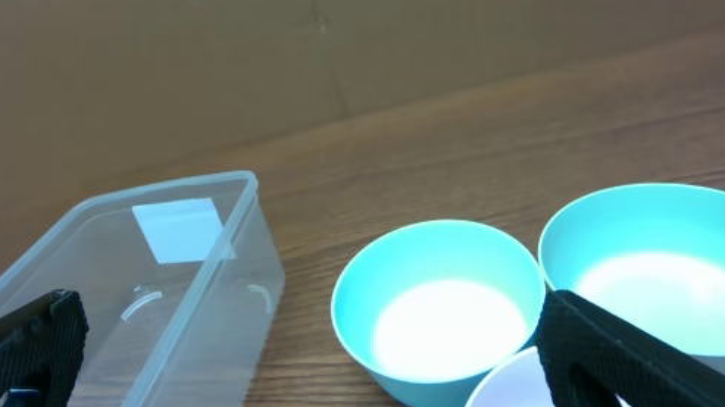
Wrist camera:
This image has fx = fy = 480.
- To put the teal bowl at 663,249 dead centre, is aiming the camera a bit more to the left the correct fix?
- No
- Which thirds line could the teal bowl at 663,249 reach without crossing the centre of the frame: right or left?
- Right
